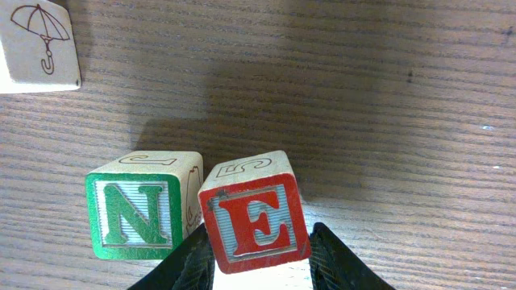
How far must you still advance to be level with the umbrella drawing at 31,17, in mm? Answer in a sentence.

Along the tool axis, the umbrella drawing at 31,17 sits beyond the tool tip by 19 millimeters.

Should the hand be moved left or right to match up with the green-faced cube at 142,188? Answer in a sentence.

The green-faced cube at 142,188 lies to the gripper's left.

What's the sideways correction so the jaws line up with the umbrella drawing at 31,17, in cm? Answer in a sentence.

The arm's lateral step to align the jaws with the umbrella drawing at 31,17 is 7 centimeters to the left.

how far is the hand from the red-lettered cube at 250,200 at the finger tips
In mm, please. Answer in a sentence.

The gap between the jaw tips and the red-lettered cube at 250,200 is about 23 millimeters.

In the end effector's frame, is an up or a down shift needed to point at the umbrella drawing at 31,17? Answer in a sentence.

In the gripper frame, the vertical direction toward the umbrella drawing at 31,17 is up.

